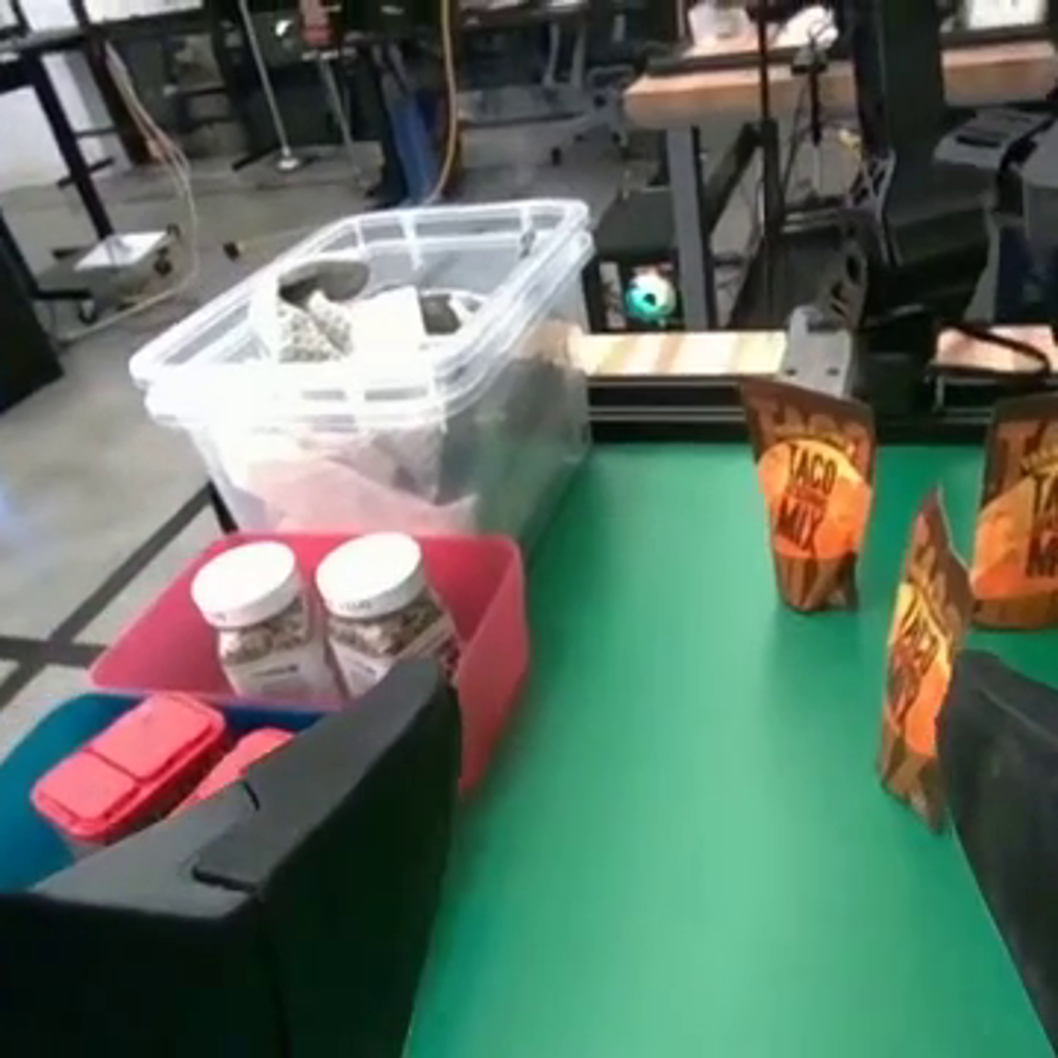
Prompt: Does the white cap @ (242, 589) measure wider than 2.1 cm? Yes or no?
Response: yes

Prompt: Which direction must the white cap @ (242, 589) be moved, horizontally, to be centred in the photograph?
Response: right

